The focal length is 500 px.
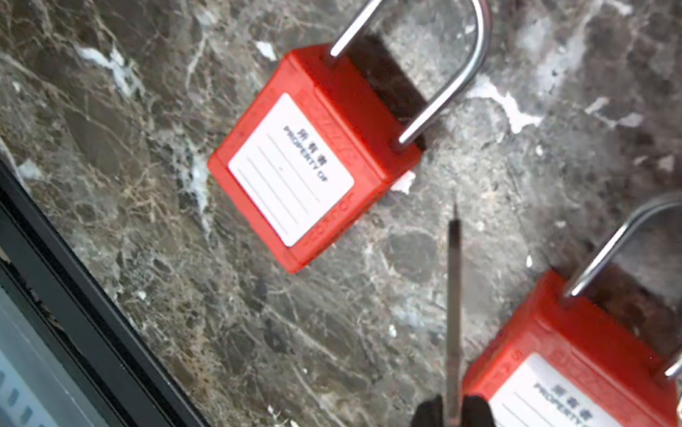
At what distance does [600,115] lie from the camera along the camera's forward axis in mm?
103

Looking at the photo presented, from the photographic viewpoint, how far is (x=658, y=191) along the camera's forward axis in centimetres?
10.2

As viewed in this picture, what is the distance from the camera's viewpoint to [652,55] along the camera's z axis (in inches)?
3.64

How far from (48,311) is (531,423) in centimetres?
23.4

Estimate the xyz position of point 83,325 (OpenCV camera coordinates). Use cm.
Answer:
(-10.7, 4.3, 25.5)

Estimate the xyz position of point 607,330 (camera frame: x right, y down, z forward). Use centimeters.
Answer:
(6.4, 2.7, 11.3)

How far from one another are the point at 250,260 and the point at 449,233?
78 millimetres

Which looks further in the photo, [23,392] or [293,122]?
[23,392]

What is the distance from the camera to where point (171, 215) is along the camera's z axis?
198 millimetres

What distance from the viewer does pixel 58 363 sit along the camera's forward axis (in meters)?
0.276

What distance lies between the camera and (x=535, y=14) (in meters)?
0.103

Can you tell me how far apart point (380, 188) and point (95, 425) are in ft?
0.698

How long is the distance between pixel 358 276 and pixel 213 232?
0.189 ft

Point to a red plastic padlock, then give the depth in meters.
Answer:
(572, 419), 0.113 meters

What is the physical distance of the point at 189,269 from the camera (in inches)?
8.02

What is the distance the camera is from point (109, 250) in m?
0.226

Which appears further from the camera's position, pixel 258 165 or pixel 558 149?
pixel 258 165

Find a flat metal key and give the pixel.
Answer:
[453, 281]
